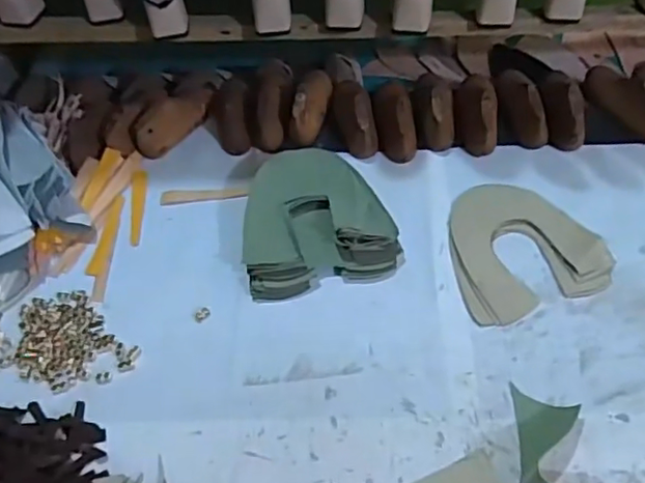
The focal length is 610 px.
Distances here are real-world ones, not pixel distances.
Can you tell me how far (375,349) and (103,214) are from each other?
392 mm

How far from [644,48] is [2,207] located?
3.492 ft

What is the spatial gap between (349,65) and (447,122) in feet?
0.914

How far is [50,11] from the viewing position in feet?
2.731

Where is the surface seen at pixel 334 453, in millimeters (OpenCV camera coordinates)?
(11, 203, 583)

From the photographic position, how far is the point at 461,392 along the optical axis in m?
0.605

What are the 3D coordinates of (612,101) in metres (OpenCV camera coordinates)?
(0.377, -0.183, 0.792)

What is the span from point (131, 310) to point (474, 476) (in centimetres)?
40.5

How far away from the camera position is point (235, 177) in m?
0.795

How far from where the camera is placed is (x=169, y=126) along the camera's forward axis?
823mm

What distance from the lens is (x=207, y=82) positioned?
3.162ft

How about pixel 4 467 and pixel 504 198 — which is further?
pixel 504 198

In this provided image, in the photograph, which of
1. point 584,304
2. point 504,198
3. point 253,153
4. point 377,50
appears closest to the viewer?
point 584,304

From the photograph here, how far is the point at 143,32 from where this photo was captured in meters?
0.832

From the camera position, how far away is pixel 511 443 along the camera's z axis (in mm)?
572

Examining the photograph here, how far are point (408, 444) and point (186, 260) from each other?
33.2cm

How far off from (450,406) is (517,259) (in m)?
0.195

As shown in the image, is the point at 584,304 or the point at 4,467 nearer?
the point at 4,467

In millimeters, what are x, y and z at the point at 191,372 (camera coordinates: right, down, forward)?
(-137, 137, 638)

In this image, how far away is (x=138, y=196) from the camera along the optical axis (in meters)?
0.788

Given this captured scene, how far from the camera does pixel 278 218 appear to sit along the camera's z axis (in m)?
0.702

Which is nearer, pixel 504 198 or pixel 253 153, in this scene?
pixel 504 198

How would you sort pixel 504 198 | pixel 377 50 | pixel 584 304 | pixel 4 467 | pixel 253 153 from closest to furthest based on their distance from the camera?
pixel 4 467 → pixel 584 304 → pixel 504 198 → pixel 253 153 → pixel 377 50
